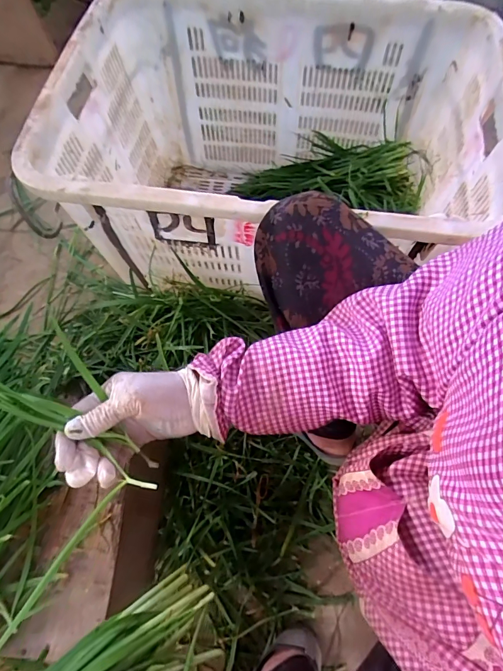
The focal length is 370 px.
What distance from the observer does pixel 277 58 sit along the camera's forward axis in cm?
72.3

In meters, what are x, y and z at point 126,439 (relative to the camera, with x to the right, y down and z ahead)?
(-0.112, 0.093, 0.336)

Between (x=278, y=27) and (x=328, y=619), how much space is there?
99.9cm

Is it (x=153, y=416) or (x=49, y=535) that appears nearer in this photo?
(x=153, y=416)

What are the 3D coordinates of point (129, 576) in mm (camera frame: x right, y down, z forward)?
(-195, 386, 599)

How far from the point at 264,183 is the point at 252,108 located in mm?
154

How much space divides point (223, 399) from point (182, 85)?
735 millimetres

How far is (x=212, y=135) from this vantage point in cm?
89.4

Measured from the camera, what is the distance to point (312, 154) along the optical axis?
894 millimetres

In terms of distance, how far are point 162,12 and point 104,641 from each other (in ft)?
2.815

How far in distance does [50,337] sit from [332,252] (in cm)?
64.8

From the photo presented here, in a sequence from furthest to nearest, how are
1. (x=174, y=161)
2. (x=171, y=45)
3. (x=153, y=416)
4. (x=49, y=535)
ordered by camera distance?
(x=174, y=161) → (x=171, y=45) → (x=49, y=535) → (x=153, y=416)

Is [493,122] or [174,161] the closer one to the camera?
[493,122]

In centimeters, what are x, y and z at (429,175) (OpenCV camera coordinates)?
(36.4, -32.5, 76.4)

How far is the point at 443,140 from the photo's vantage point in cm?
73.7

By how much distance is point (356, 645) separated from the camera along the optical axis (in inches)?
22.77

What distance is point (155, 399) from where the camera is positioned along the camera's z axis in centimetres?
32.0

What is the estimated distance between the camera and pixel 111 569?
0.449 m

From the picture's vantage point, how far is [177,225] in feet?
1.778

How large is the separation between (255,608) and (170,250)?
58.4 centimetres

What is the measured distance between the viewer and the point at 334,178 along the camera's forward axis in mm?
817

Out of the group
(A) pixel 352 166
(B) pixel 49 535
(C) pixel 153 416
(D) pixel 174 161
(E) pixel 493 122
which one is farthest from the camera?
(D) pixel 174 161

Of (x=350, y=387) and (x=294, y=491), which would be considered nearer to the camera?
(x=350, y=387)
